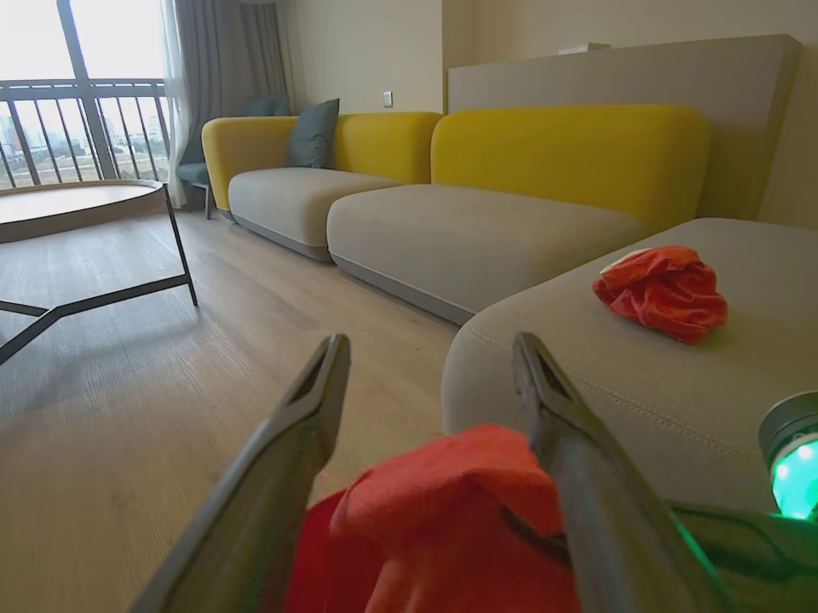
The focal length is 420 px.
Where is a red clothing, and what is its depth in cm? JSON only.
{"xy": [654, 288], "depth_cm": 52.9}
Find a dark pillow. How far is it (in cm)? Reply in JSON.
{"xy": [310, 146], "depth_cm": 252.1}
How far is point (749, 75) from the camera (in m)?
1.22
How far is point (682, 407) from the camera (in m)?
0.44
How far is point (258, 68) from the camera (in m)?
3.23
